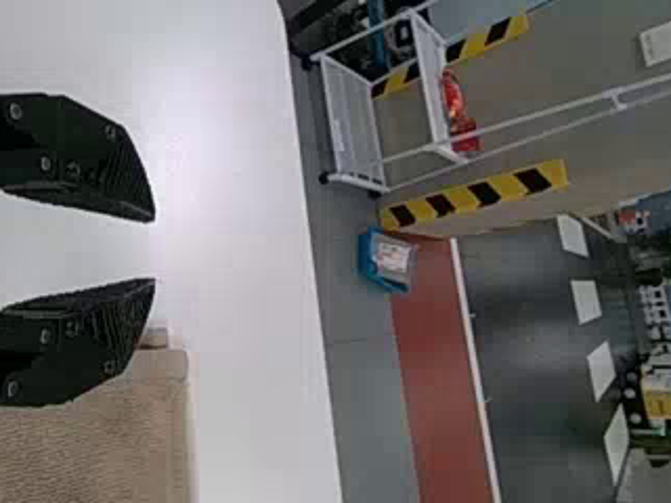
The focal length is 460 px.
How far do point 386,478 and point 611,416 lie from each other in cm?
569.4

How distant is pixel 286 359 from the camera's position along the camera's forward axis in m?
0.350

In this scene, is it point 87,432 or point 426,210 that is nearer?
point 87,432

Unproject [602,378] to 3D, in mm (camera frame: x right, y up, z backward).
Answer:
(3554, -1694, -6241)

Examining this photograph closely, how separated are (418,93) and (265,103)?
6.016 ft

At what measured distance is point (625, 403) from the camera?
7396 millimetres

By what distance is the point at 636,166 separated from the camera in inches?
65.23

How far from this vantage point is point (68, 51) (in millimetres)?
256

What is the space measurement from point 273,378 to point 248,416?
3.5cm

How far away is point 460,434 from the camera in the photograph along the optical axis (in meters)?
2.502

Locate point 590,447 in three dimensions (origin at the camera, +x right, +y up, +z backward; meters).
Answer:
(2.669, -2.064, -4.909)

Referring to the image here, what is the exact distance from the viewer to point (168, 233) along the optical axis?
0.943 feet

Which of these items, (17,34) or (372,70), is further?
(372,70)

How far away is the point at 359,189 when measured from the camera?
6.834 feet

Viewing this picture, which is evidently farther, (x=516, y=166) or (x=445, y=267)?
(x=445, y=267)

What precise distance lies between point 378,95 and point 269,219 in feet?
6.484

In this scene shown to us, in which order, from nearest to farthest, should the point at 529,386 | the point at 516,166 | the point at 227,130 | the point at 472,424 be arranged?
1. the point at 227,130
2. the point at 516,166
3. the point at 472,424
4. the point at 529,386

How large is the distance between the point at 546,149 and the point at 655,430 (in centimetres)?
745.9

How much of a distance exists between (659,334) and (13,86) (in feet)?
50.177

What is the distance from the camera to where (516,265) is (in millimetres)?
4037

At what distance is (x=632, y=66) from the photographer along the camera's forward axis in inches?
62.96

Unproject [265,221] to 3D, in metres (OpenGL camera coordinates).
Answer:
(-0.057, 0.024, -0.361)

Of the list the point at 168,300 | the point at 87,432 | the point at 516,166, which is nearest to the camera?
the point at 87,432
